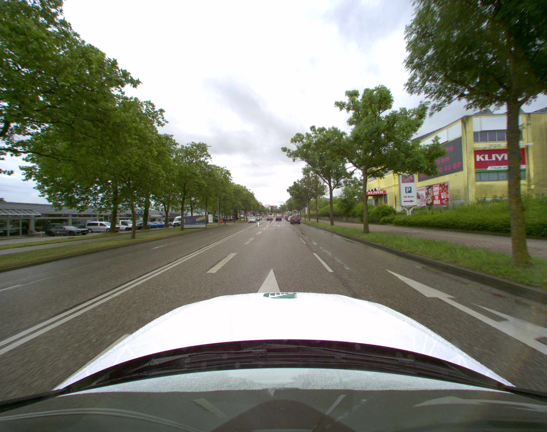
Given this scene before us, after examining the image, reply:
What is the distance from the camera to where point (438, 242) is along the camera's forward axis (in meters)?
7.95

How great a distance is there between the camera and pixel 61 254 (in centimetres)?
1010

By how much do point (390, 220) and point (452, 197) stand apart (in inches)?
433

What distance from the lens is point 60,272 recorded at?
6.84 metres

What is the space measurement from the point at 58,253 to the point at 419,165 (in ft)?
64.4

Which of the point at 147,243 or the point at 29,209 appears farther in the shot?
the point at 29,209

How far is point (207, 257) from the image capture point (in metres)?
7.75

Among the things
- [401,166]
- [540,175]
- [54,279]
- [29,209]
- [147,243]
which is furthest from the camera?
[29,209]

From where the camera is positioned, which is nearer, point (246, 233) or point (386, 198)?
point (246, 233)

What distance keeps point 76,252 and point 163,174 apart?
723cm

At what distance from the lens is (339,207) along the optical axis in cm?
3886

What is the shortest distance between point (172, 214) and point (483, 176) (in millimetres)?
70888

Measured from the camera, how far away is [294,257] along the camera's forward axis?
742cm

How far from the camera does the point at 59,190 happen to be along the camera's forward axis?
19.2 meters

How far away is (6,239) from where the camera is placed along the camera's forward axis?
2368 centimetres

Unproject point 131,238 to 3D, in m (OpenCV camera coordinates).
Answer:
(-12.44, 1.97, 17.41)

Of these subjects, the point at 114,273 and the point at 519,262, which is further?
the point at 114,273

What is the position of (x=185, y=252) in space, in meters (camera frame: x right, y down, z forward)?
(-4.11, 1.66, 9.17)

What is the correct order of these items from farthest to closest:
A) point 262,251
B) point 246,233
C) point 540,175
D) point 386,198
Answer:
point 386,198 > point 540,175 > point 246,233 > point 262,251

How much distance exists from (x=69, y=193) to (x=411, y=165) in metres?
31.0

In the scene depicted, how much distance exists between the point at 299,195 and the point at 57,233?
3664 cm

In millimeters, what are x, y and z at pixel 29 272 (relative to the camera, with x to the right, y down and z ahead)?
(-8637, 1970, 7127)

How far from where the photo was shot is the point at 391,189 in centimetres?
3933
